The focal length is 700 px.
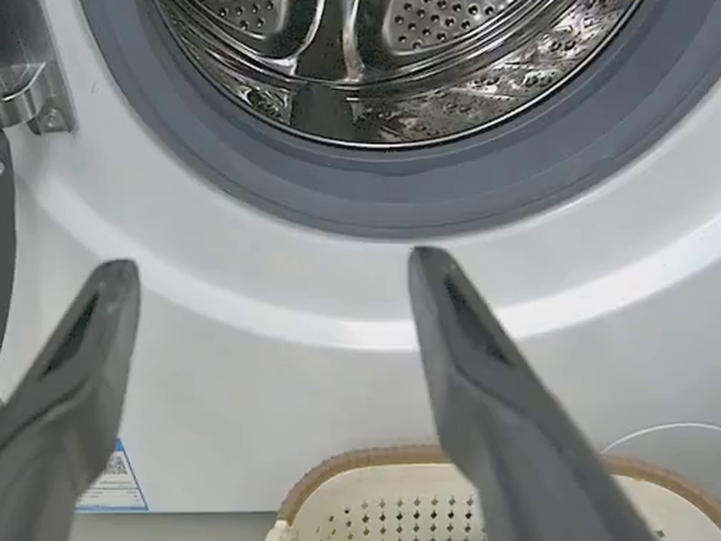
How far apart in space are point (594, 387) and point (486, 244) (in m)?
0.140

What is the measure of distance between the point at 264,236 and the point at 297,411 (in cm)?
14.9

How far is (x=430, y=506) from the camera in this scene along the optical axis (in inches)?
21.31

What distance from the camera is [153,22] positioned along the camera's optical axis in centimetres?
34.6

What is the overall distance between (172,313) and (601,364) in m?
0.286

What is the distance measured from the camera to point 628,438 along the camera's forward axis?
545 millimetres

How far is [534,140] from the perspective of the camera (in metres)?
0.438

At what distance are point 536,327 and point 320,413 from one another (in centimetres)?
16.4

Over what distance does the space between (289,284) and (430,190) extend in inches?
4.30

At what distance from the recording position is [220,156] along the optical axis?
392 mm

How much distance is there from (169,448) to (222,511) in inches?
3.73

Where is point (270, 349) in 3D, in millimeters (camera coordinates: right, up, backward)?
(-62, -53, -469)

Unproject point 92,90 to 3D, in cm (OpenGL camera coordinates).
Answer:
(-14.7, 9.8, -36.1)

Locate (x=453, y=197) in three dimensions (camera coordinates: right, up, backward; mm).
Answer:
(54, 44, -428)

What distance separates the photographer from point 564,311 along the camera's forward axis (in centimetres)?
46.5

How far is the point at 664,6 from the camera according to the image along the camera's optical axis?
1.281ft

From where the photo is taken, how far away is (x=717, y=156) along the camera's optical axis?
0.408 metres

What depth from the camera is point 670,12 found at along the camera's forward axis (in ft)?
1.264
